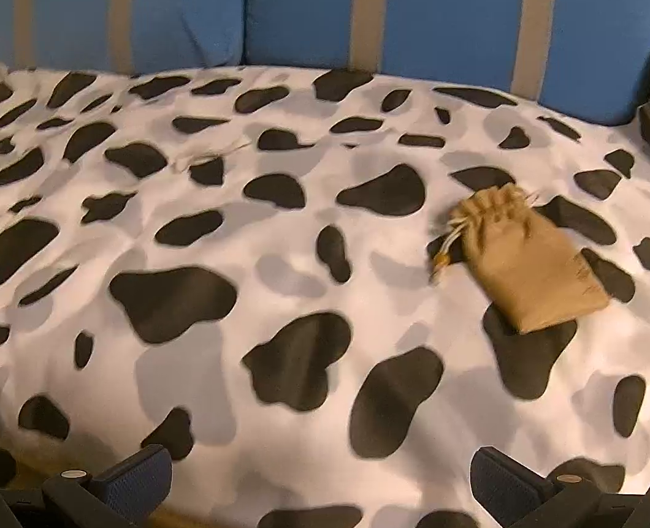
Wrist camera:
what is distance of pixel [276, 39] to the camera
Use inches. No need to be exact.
24 in

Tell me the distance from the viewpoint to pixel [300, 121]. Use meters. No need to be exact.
0.54 m

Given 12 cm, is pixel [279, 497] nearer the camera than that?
no

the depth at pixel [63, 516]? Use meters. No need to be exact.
0.07 m

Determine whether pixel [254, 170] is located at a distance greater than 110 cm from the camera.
no

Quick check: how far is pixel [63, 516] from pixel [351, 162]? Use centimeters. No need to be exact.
41 cm

